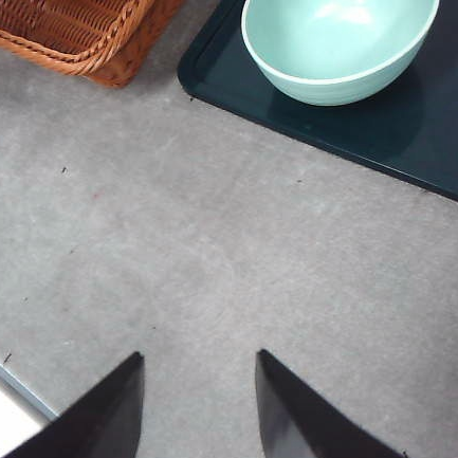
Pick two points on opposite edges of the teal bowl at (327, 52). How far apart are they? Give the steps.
Real size ≈ 9.9 cm
Edges: (250, 52), (416, 52)
Size in pixels = 416 − 250 = 166 px
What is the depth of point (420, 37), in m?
0.27
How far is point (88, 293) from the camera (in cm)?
35.5
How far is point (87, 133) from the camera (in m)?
0.41
